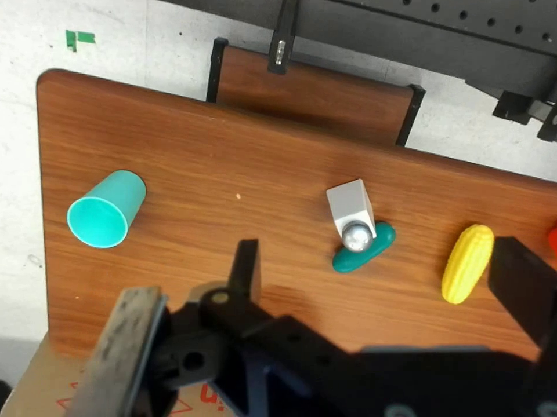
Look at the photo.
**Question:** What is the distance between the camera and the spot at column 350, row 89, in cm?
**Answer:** About 106.1 cm.

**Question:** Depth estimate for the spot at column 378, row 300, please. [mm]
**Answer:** About 468 mm.

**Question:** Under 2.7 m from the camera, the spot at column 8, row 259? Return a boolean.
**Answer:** True

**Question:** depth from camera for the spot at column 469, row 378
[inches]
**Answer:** About 3.4 in.

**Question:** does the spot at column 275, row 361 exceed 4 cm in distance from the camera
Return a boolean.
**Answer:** True

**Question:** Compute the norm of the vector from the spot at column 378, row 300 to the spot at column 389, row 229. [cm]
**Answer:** About 10.6 cm.

